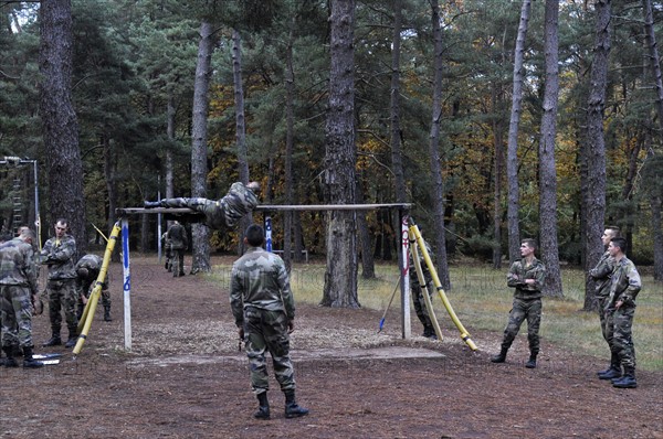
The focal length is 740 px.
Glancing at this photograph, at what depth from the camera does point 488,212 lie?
4988 cm

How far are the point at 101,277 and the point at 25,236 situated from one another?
1169mm

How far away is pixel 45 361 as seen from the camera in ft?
33.2

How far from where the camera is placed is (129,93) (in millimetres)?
33062

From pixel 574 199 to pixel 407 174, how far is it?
74.4ft

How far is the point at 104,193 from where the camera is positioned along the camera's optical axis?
53562 mm

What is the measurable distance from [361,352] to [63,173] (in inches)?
292

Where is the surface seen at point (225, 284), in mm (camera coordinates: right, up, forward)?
(-3359, -2058, 23656)

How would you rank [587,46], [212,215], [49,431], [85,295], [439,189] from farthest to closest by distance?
1. [587,46]
2. [439,189]
3. [85,295]
4. [212,215]
5. [49,431]

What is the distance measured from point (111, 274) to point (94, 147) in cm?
1306

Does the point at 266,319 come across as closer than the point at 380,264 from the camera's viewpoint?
Yes

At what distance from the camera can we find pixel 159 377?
923 cm

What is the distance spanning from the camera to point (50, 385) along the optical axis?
872 centimetres

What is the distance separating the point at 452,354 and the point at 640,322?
869 centimetres

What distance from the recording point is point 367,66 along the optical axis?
27.5 meters

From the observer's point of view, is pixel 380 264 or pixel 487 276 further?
pixel 380 264

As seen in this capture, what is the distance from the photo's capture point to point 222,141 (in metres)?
43.8

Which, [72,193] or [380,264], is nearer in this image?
[72,193]

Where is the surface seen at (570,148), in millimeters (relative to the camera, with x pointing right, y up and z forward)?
(14868, 4429, 46188)

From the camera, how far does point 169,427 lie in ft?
22.5

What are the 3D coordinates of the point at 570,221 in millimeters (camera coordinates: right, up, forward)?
(16548, -115, 51406)

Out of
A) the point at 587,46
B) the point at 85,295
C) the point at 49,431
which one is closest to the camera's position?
the point at 49,431

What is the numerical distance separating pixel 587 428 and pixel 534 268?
3.37 metres
